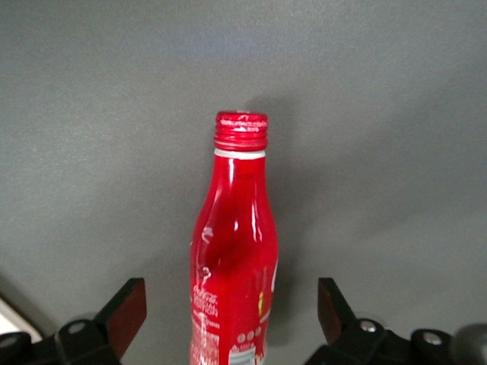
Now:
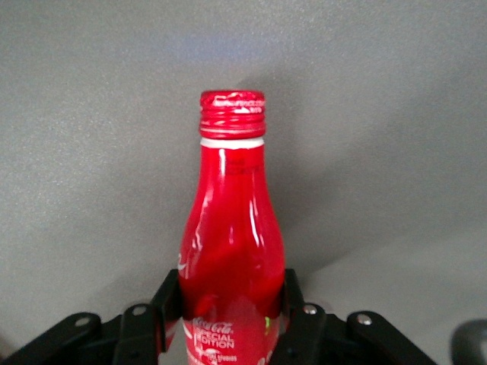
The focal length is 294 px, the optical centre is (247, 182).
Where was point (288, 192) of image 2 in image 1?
[286, 190]
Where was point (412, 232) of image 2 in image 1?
[393, 228]
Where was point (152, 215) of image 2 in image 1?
[165, 207]
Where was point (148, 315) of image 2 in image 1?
on the gripper
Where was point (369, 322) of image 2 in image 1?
on the gripper
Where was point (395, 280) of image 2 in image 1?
[377, 270]
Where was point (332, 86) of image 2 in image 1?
[327, 99]
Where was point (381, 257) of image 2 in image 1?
[365, 249]
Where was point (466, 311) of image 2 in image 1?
[437, 298]
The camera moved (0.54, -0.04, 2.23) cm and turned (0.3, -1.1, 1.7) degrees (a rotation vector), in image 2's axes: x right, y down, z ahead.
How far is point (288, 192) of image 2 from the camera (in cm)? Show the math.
In image 1: (286, 190)
Lens distortion: small
Without the rotation = (286, 190) rotated by (-0.3, 1.1, -1.7) degrees = (292, 190)
Disparity in x = 292 - 288 = 4 px, too small to triangulate
Depth ≈ 15.7 cm
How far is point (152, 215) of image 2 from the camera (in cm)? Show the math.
In image 1: (165, 207)
Lens distortion: small
Without the rotation = (165, 207) rotated by (-0.3, 1.1, -1.7) degrees = (172, 211)
Disparity in x = 172 - 152 = 20 px
Pixels from centre = 172 - 247 = -75 px
Depth = (focal length * move right - pixels from centre * move ahead) / disparity = (294 * 0.54 - (-75) * 2.23) / 20 = (158.76 - (-167.25)) / 20 = 326.01 / 20 = 16.3 cm
